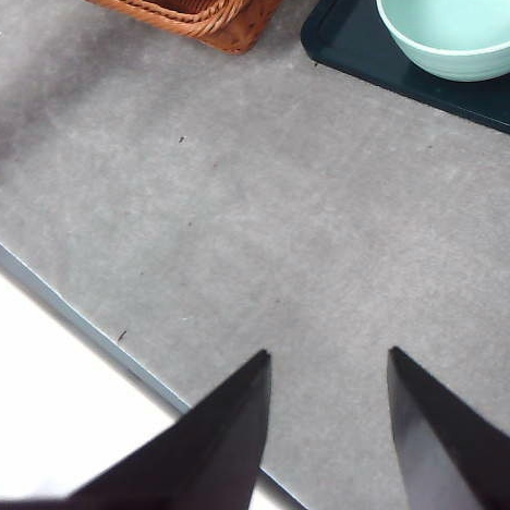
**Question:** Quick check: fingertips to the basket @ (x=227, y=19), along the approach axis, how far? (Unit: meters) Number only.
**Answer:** 0.273

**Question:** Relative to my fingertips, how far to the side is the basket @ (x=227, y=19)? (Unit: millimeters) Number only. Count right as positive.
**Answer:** -70

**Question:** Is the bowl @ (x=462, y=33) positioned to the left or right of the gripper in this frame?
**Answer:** right

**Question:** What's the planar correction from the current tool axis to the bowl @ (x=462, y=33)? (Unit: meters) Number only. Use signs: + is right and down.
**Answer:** [0.094, -0.087]

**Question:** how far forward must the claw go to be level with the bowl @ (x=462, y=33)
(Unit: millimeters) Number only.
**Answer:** 270

